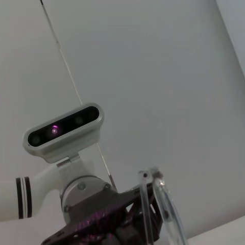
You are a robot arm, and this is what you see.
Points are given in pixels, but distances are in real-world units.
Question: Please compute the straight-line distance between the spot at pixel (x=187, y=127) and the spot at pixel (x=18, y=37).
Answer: Around 44.8 cm.

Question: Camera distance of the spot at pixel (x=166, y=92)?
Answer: Approximately 75.2 cm.

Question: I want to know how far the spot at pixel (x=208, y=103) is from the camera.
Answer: The depth is 76.9 cm.

